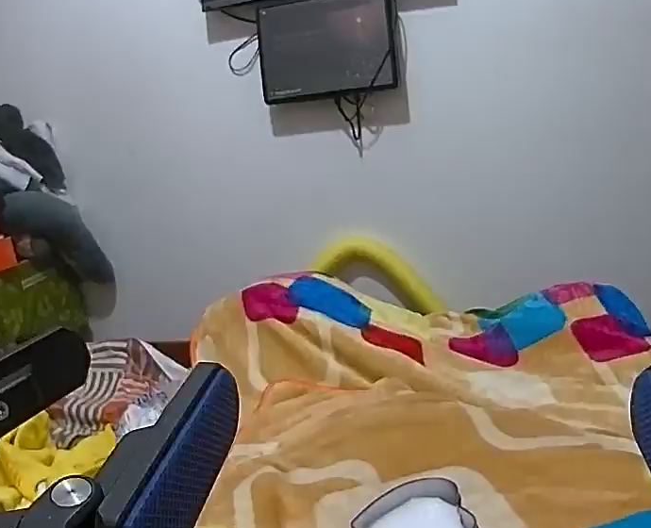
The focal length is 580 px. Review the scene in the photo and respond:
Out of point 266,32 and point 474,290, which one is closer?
point 266,32

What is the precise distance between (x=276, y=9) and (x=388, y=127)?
476 mm

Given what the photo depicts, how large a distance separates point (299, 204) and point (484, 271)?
596mm

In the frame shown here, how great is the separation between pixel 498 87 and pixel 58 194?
150.5cm

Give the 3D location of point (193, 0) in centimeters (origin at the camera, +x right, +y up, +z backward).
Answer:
(-44.3, 81.4, -168.2)

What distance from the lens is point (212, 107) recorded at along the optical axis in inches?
69.38

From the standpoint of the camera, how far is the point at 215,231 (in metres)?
1.872

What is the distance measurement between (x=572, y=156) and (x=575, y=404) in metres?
1.022

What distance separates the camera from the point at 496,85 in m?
1.542

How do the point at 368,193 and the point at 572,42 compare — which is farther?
the point at 368,193

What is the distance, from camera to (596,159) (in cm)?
152.9

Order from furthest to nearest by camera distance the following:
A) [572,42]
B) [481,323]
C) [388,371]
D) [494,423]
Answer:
[572,42]
[481,323]
[388,371]
[494,423]

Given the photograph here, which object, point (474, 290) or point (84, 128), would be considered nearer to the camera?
point (474, 290)

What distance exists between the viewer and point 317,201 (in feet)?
5.790

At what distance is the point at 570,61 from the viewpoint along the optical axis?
146.9cm

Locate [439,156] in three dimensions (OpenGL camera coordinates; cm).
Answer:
(32.4, 31.1, -163.8)

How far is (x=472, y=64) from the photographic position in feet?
5.058

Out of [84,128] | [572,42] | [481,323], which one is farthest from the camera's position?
[84,128]

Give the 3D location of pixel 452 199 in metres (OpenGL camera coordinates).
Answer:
(0.368, 0.188, -1.665)

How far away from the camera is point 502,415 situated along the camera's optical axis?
597 millimetres

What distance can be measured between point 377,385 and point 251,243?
1182 mm

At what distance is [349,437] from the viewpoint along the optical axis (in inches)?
23.30

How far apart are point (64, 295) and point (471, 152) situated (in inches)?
56.95
